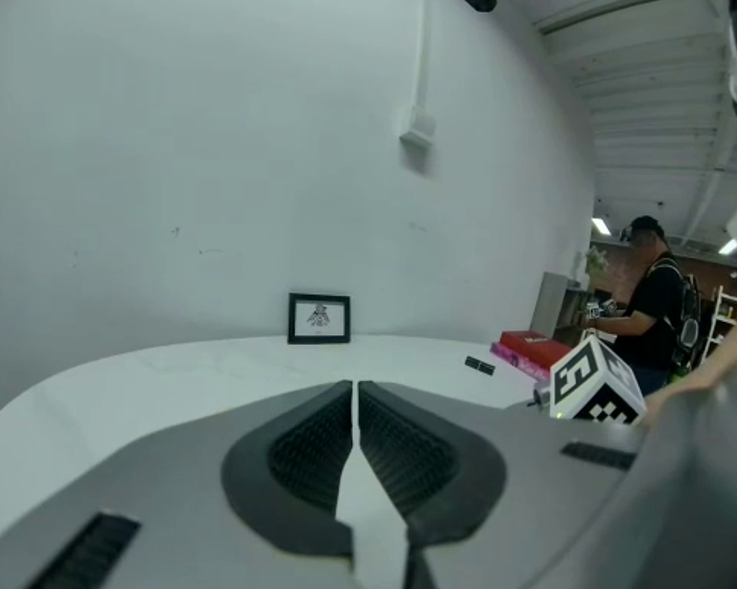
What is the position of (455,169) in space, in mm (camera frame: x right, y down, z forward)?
(276, -383, 636)

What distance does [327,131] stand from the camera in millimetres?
440

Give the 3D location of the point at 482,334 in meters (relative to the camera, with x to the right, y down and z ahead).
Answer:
(0.473, 0.172, 0.918)

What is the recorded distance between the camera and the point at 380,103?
0.472 metres

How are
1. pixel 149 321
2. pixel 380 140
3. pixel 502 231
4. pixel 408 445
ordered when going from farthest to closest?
pixel 502 231 > pixel 380 140 > pixel 149 321 > pixel 408 445

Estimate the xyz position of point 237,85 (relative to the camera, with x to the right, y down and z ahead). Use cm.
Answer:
(-26.6, -43.4, 32.0)

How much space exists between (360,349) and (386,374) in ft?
0.330

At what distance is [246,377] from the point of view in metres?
0.346

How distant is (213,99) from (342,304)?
1.803 feet

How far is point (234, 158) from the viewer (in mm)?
372

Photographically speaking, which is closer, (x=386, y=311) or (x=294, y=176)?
(x=294, y=176)

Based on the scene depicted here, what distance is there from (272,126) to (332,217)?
243 millimetres

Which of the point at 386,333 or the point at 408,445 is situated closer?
the point at 408,445

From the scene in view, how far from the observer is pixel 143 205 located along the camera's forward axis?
31.0cm

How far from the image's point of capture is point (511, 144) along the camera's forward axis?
0.743 m

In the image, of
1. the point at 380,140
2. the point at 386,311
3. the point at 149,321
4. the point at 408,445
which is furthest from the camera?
the point at 386,311

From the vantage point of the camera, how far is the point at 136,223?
1.024 ft

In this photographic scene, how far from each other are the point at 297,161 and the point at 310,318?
1.165ft

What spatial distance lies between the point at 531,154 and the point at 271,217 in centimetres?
112.9

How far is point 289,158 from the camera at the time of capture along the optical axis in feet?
1.387

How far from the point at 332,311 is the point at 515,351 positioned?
1.703 feet

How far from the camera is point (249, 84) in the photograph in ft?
1.082

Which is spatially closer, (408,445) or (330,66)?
(408,445)
